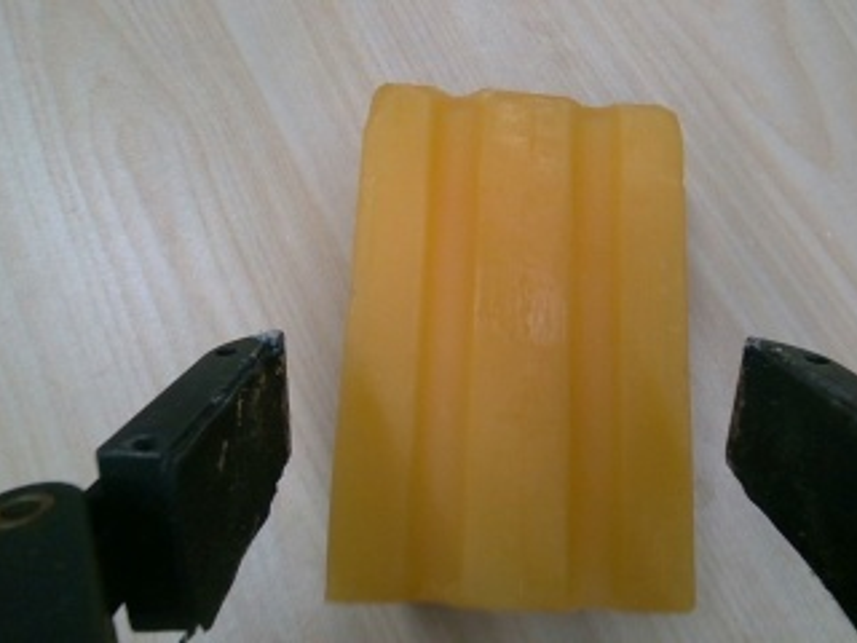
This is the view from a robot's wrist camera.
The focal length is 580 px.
### I need the width of the orange ribbed block. Tell me briefly.
Approximately 7.1 cm.

### What's the end-to-end length of the orange ribbed block? Tell me briefly.
About 10.6 cm, I think.

